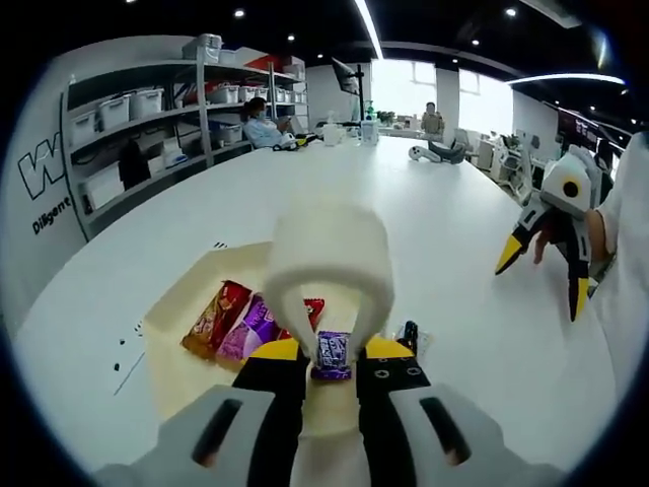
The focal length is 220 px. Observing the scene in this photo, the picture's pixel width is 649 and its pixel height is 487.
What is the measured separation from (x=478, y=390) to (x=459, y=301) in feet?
0.322

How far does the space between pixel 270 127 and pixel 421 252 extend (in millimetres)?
2037

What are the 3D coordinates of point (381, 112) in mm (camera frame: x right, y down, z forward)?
(943, -2366, 3258)

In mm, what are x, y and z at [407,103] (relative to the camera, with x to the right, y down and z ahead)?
(1943, -3488, 4275)

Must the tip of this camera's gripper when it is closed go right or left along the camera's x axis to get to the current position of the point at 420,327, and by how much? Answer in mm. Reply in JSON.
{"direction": "right", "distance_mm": 83}

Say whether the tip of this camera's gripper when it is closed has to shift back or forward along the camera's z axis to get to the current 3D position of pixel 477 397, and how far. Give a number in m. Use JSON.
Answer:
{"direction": "back", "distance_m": 0.023}

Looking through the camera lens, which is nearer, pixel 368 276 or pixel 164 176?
pixel 368 276

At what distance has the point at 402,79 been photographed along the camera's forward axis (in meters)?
3.979

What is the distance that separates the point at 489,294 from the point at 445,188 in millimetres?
365

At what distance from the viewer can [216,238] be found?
308mm

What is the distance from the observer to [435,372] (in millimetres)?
129

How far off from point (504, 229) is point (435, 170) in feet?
1.262

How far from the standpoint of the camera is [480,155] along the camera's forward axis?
358.5cm

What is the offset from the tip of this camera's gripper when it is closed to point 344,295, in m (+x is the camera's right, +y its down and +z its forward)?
(0.016, -0.002, 0.072)

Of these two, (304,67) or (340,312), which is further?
(304,67)

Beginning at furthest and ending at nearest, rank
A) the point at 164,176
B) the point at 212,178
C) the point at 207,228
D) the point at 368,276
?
1. the point at 164,176
2. the point at 212,178
3. the point at 207,228
4. the point at 368,276

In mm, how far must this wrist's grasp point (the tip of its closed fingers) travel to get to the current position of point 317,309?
46

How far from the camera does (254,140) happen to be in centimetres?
182.1

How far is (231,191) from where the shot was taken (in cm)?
50.8

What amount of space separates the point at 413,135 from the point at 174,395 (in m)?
3.516

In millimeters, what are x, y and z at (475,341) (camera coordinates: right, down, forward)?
(131, 88, 144)

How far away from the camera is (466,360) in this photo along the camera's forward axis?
131 mm

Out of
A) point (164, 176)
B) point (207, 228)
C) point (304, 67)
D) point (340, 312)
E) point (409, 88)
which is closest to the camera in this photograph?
point (340, 312)

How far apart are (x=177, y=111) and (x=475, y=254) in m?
2.313

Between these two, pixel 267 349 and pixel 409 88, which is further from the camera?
pixel 409 88

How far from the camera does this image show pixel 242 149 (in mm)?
2635

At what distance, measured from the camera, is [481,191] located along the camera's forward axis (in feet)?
1.537
